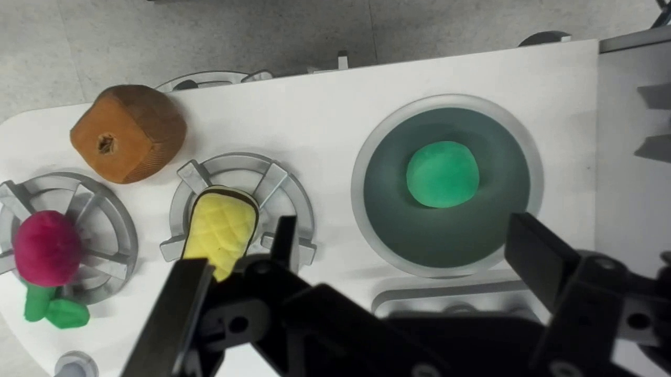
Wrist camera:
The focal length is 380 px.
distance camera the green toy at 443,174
approximately 0.347 m
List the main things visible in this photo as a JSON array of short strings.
["brown plush object", "pink plush toy with green leaves", "yellow quilted plush item", "green rounded object", "round grey basin", "grey toy stove burners", "white countertop", "black gripper", "grey floor"]
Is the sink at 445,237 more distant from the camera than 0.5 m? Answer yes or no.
no
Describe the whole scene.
A black robotic gripper hovers over a white toy kitchen counter with grey burners and a round grey basin. A green rounded object sits in the basin, while a yellow quilted item and a pink plush toy with green leaves rest on the burners. A brown plush object lies on the counter near the top left, with a grey floor beyond.
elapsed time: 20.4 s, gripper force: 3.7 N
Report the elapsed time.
20.4 s
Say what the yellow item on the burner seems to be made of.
Quilted fabric
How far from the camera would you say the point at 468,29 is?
approximately 0.823 m
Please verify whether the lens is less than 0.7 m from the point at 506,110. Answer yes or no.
yes
